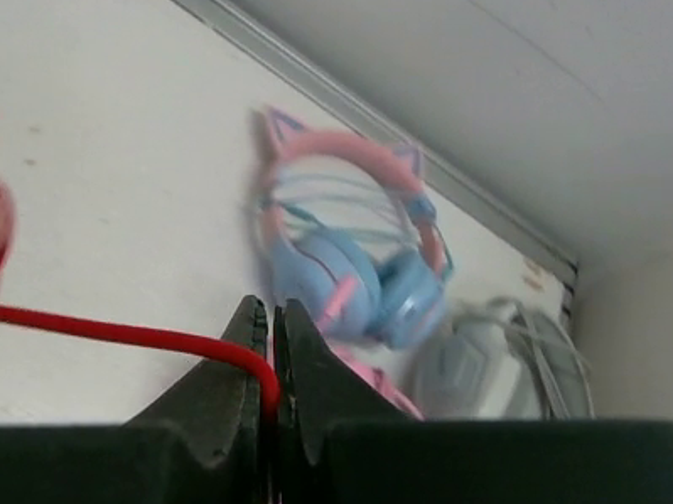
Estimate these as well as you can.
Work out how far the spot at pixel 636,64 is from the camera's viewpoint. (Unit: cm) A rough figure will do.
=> 59 cm.
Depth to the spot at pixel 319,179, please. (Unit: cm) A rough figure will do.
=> 61 cm.
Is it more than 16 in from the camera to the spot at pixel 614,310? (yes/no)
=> Yes.
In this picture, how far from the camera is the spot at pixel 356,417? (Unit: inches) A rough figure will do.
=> 3 in.
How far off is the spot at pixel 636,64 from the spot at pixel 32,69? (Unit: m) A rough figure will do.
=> 0.51 m.
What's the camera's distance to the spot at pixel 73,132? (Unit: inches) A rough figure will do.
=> 19 in.
